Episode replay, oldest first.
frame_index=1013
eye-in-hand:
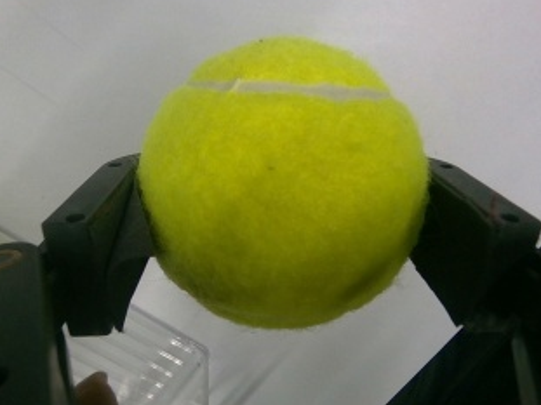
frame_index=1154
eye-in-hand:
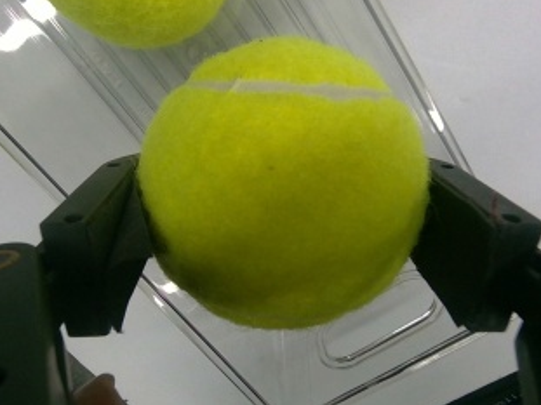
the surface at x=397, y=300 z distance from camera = 0.207m.
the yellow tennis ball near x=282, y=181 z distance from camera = 0.071m.
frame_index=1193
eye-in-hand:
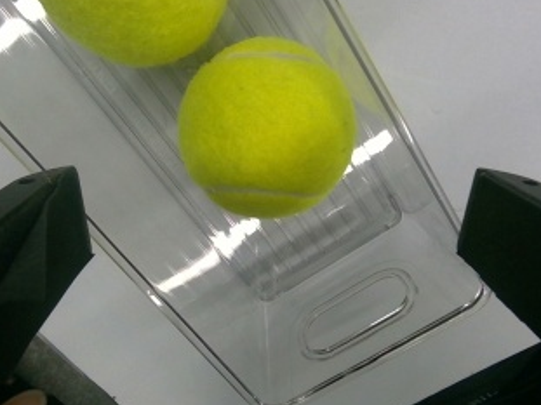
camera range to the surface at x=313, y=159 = 0.122m.
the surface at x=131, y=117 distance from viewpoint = 0.175m.
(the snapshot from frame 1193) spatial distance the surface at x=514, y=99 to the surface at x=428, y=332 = 0.122m.
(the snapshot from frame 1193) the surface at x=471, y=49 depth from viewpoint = 0.175m.
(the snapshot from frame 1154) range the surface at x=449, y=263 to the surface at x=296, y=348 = 0.146m.
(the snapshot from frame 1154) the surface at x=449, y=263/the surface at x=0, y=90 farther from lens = The surface at x=0, y=90.
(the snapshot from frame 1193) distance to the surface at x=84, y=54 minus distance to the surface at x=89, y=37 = 0.051m.
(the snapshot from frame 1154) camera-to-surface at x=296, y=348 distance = 0.216m.
